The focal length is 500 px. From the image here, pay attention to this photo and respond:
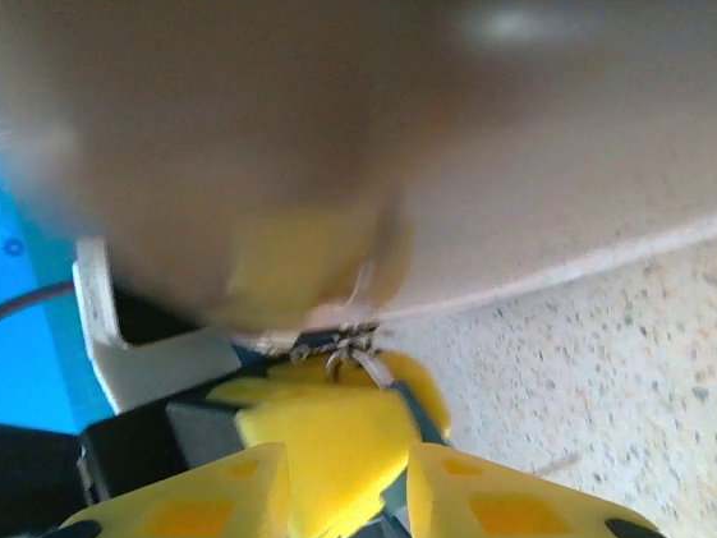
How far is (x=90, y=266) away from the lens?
157 mm

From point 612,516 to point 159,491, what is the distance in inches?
2.45

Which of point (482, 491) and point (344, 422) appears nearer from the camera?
point (482, 491)

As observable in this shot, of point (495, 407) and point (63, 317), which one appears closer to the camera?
point (495, 407)

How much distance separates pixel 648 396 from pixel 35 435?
0.23 meters

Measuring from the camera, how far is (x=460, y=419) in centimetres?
31.2

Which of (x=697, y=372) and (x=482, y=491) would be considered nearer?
(x=482, y=491)

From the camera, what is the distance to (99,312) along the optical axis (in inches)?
6.19

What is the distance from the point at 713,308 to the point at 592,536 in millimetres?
87

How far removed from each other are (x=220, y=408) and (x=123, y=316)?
5.5cm

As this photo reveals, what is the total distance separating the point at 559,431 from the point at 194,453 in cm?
14.4

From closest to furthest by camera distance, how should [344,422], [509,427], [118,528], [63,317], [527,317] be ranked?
[118,528]
[344,422]
[527,317]
[509,427]
[63,317]

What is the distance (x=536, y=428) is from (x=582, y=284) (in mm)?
87

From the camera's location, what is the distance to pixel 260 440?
114 mm

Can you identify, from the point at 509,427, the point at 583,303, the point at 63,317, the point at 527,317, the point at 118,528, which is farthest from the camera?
the point at 63,317

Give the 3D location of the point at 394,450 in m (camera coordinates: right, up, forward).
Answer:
(0.008, -0.041, 0.112)

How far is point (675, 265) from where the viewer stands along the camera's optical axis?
5.07 inches

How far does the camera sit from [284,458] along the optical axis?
0.09 meters

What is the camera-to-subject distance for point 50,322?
2.437 ft

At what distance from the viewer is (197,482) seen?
0.07 meters

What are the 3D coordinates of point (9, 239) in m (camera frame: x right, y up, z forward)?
(-0.537, 0.045, 0.745)

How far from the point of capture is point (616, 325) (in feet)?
0.51

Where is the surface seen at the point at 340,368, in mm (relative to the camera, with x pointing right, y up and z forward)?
(-5, -26, 130)
